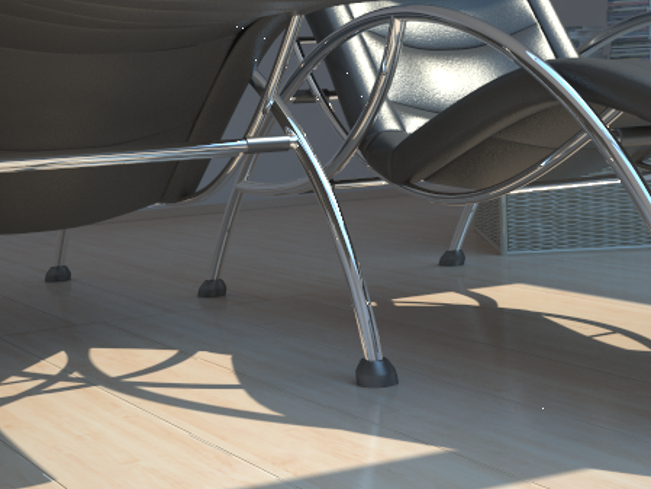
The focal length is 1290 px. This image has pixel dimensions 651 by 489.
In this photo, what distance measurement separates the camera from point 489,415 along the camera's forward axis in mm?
2004

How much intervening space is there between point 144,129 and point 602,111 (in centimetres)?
86

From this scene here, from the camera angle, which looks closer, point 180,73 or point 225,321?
point 180,73

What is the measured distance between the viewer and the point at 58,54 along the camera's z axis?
2.16 meters

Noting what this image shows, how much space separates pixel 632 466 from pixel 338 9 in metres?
1.43

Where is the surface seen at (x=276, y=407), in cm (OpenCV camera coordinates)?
(-8, 27, 212)

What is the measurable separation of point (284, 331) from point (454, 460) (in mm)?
1050

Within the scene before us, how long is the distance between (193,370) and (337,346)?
0.32 m

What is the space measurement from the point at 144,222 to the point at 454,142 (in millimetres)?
3124

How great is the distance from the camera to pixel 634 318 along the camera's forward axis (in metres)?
2.76

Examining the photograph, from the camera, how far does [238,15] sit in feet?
6.14

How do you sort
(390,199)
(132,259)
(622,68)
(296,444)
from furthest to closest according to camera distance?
(390,199), (132,259), (622,68), (296,444)

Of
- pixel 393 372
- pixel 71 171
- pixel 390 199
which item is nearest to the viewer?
pixel 393 372

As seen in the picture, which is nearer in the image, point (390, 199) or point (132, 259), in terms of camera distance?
point (132, 259)

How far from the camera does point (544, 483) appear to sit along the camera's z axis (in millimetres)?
1653

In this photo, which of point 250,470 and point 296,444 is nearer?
point 250,470

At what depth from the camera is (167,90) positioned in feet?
7.84

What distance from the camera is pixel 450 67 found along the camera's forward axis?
2.94 metres

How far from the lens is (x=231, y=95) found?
2.51 metres

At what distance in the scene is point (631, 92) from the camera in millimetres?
1997

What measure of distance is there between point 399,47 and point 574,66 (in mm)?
470

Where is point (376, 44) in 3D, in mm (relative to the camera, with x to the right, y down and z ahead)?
(112, -442, 2833)

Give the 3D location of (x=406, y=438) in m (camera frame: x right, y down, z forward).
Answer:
(0.12, 0.28, 1.89)
